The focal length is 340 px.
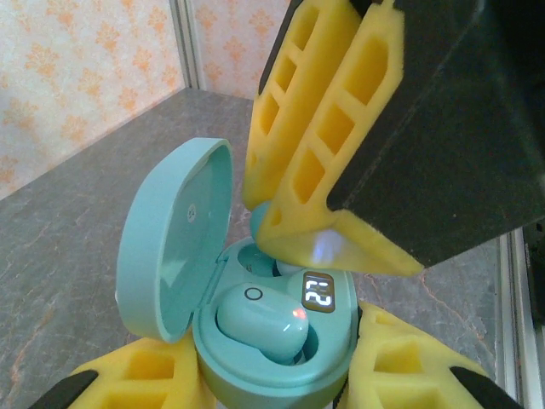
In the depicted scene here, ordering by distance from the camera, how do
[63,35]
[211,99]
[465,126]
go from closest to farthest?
[465,126] < [63,35] < [211,99]

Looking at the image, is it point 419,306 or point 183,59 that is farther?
point 183,59

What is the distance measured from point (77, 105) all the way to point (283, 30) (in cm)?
65.1

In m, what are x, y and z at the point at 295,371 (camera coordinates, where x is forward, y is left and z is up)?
(0.065, -0.005, -0.033)

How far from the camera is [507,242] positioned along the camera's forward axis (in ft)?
1.467

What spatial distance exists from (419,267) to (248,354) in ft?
0.140

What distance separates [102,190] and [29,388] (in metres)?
0.303

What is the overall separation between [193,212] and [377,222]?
5.2 centimetres

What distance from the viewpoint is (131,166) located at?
23.27 inches

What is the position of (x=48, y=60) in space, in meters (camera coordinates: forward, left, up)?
(0.555, 0.367, 0.242)

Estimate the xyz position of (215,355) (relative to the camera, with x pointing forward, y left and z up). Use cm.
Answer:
(6.8, 1.1, -3.1)

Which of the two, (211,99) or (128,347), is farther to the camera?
(211,99)

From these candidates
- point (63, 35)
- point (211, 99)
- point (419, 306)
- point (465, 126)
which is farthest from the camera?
point (211, 99)

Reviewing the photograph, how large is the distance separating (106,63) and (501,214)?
743mm

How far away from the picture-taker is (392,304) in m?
0.378

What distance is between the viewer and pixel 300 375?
65mm

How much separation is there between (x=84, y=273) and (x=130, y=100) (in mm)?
449

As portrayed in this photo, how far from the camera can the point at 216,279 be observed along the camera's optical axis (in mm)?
90

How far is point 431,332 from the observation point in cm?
35.3

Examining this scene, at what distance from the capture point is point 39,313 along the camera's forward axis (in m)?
0.377

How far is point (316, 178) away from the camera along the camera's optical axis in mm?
75

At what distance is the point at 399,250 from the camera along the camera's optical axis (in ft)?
0.228

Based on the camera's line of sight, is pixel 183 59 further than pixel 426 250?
Yes
